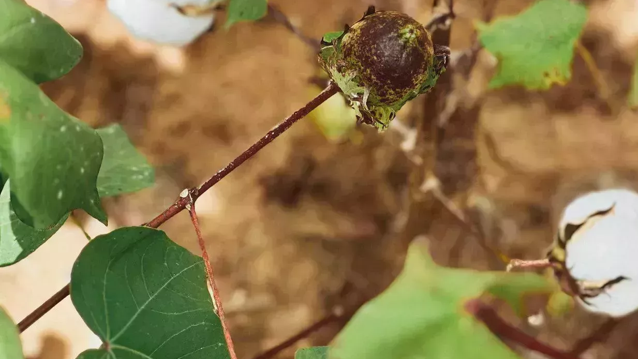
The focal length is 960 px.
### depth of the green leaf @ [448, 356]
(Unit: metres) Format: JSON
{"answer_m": 0.289}

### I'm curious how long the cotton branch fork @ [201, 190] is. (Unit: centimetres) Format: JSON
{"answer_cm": 12.5}

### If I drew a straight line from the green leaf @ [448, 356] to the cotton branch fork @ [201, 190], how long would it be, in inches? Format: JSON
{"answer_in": 3.6}

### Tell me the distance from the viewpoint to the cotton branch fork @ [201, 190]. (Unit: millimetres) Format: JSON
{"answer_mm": 303}

